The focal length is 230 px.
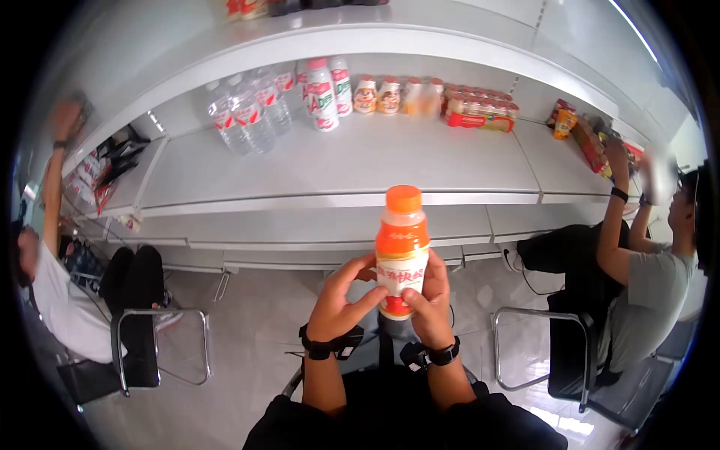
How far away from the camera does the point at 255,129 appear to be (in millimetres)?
476

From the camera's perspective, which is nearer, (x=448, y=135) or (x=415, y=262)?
(x=415, y=262)

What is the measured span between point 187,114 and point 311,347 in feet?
2.725

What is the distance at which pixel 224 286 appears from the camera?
1148 mm

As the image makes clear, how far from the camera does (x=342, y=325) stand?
294mm

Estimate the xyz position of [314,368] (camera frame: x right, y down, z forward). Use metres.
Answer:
(-0.083, 0.249, 0.316)

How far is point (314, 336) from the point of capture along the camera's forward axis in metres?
0.293

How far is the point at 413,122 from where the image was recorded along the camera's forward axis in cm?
56.7

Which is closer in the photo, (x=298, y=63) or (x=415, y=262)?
(x=415, y=262)

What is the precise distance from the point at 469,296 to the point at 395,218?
107.2 centimetres

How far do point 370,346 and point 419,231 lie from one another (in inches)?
13.30

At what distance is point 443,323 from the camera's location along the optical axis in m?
0.302

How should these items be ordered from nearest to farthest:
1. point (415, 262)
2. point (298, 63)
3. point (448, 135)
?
point (415, 262) < point (298, 63) < point (448, 135)

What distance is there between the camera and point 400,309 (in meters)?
0.304

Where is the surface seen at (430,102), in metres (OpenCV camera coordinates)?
(0.175, -0.307, 0.540)

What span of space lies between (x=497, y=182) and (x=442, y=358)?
498 millimetres

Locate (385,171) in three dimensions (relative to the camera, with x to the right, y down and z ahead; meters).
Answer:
(0.052, -0.114, 0.559)

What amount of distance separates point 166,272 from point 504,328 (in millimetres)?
1992

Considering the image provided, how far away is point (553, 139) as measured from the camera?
0.600 metres

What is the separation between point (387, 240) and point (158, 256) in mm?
1173

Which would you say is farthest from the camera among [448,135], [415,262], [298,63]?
[448,135]

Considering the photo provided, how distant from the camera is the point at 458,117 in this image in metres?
0.539
